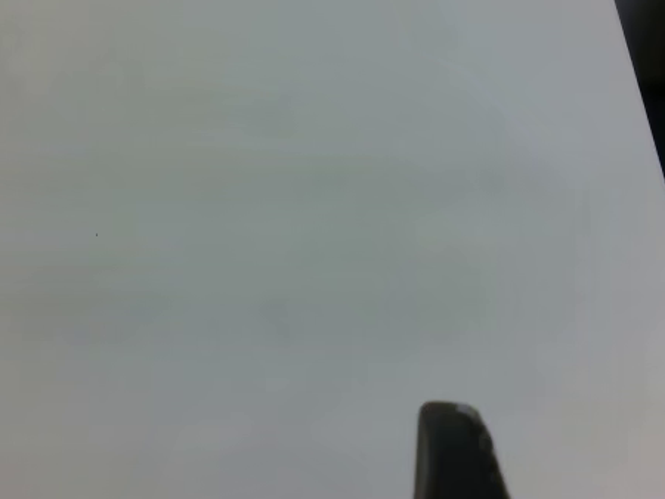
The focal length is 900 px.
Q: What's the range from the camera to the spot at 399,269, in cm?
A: Estimated at 52.5 cm.
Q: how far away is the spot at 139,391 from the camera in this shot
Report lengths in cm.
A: Somewhere near 48.0 cm.
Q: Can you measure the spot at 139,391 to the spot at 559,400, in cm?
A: About 22.5 cm.
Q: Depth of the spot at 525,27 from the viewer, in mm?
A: The spot at 525,27 sits about 615 mm away.
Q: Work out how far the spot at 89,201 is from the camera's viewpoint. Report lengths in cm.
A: 52.8 cm, roughly.
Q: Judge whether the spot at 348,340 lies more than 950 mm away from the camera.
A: no
